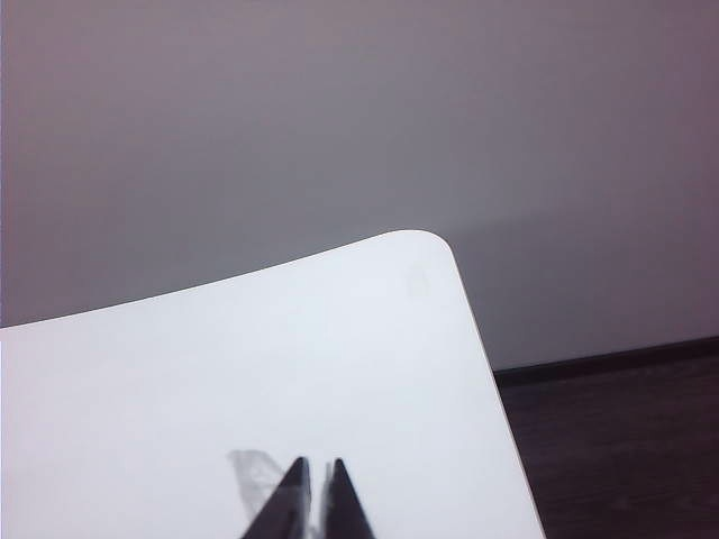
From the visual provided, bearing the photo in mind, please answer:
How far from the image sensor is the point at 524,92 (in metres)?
0.756

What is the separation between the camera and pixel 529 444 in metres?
1.148

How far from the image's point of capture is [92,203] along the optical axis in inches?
32.65

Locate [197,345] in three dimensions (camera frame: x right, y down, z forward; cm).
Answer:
(-14.6, 6.7, 44.3)

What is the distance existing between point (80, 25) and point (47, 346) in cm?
42.8

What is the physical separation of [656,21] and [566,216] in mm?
329

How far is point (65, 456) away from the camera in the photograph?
0.376 m

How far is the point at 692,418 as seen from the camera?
1.108 metres

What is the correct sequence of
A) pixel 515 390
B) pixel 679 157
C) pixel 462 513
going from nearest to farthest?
pixel 462 513, pixel 679 157, pixel 515 390

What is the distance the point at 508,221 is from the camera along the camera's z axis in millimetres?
918

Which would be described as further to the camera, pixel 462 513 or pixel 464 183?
pixel 464 183

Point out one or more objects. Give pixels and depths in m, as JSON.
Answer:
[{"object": "faint translucent scrap", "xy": [257, 473], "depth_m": 0.334}, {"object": "dark floor", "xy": [618, 449], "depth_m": 1.094}]

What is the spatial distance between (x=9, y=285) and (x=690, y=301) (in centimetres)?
134.3

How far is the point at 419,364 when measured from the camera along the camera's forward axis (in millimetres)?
376

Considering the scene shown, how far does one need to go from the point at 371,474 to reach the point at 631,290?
92.4 cm

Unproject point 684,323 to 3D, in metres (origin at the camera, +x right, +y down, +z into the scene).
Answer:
(0.703, 0.124, 1.133)

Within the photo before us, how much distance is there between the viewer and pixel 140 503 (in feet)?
1.098

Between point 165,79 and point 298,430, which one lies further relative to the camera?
point 165,79
